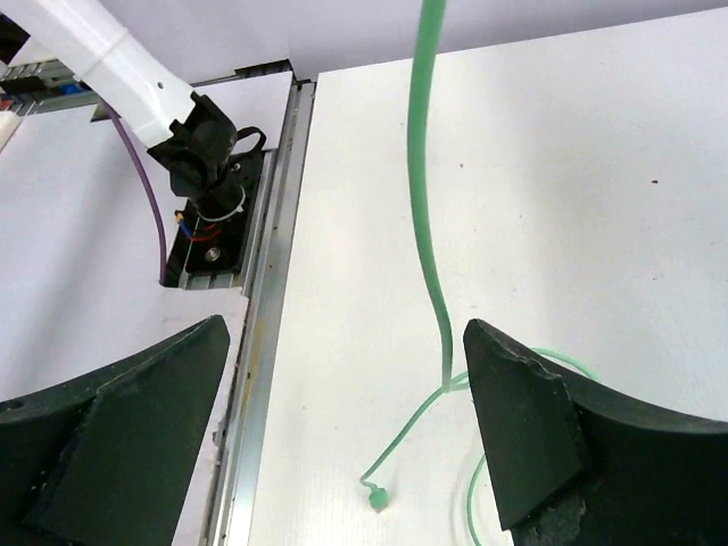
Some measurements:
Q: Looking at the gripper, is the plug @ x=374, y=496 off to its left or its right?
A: right
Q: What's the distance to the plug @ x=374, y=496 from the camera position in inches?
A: approx. 14.4in
